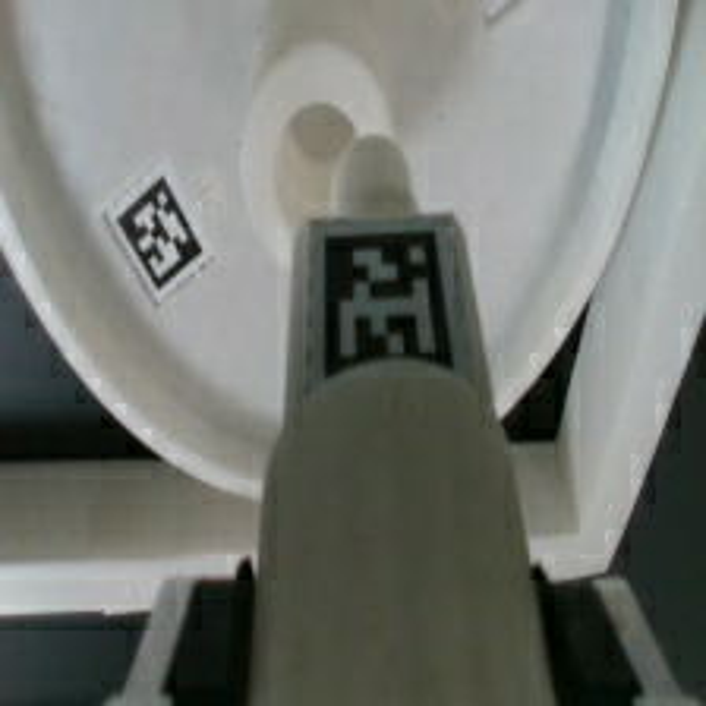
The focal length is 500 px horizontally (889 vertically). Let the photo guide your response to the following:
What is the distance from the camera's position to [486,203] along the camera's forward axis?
6.62 inches

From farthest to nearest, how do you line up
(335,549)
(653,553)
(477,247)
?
1. (653,553)
2. (477,247)
3. (335,549)

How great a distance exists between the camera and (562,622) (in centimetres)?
7.6

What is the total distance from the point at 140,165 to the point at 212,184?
0.022m

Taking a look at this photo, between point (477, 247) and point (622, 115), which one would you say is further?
point (477, 247)

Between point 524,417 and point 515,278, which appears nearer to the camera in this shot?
point 515,278

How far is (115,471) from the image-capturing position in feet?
0.680

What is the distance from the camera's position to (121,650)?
0.267 meters

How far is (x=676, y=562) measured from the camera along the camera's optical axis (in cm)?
26.8

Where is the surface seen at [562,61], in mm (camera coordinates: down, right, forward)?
(-48, 62, 150)

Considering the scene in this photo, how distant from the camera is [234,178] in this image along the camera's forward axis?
0.159 metres

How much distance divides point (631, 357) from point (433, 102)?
0.085m

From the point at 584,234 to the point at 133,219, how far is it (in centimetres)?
14.9

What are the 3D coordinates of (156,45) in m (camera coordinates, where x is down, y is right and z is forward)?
(-0.048, -0.057, 0.142)

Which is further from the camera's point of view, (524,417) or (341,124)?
(524,417)

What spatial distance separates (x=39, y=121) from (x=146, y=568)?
10.2 centimetres

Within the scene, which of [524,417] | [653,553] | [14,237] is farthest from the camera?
[653,553]

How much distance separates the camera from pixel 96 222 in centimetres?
16.0

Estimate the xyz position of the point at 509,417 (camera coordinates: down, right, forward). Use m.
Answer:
(0.017, 0.066, 0.216)

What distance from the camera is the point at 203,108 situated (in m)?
0.149

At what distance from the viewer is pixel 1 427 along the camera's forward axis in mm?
198

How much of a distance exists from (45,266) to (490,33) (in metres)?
0.141

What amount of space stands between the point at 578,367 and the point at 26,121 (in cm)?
19.8
